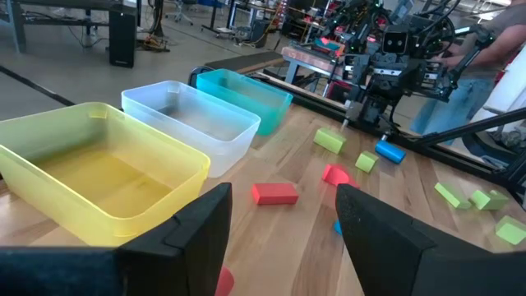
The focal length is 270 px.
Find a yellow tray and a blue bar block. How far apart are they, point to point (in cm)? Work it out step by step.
Yellow tray: at (108, 175), depth ~ 31.9 cm
Blue bar block: at (395, 154), depth ~ 58.1 cm
Difference in the image plane ~ 47.5 cm
Depth difference = 58.1 - 31.9 = 26.2 cm
Total distance = sqrt(difference in the image plane**2 + depth difference**2) = sqrt(47.5**2 + 26.2**2) = 54.2 cm
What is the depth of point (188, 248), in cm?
6.1
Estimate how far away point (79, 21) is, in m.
3.232
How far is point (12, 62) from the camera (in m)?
2.343
